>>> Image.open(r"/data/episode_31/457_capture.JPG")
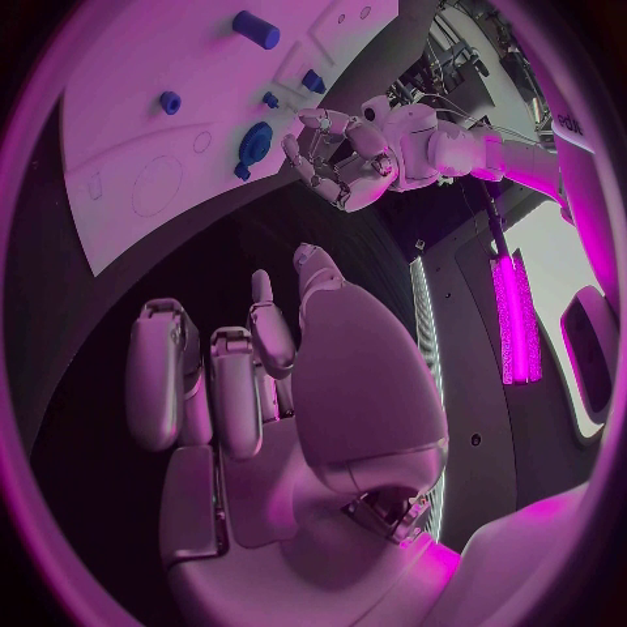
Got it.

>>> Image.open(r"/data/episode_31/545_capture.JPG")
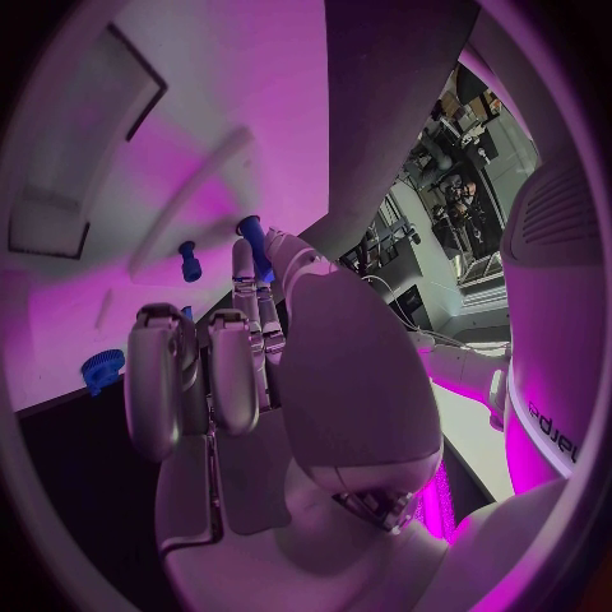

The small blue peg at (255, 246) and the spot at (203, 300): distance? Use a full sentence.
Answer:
Between the small blue peg at (255, 246) and the spot at (203, 300), the distance is 4.7 in.
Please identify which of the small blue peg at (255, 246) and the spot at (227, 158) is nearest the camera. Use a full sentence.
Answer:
Depth-wise, of the small blue peg at (255, 246) and the spot at (227, 158), the nearer is the spot at (227, 158).
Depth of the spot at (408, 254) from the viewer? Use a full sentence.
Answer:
Relative to the camera, the spot at (408, 254) sits at a depth of 51.0 in.
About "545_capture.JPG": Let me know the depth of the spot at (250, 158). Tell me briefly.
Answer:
The depth of the spot at (250, 158) is 3.3 in.
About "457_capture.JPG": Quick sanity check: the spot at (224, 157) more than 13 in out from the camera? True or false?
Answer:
False
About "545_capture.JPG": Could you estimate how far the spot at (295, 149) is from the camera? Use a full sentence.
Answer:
Measured from the camera, the spot at (295, 149) is 3.8 in away.
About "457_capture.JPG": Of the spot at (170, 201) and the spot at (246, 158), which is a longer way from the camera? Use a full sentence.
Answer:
Ranking the spot at (170, 201) and the spot at (246, 158) by depth, the farther comes out as the spot at (246, 158).
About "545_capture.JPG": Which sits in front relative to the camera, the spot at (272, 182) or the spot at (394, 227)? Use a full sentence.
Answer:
Of the spot at (272, 182) and the spot at (394, 227), the lower depth value goes to the spot at (272, 182).
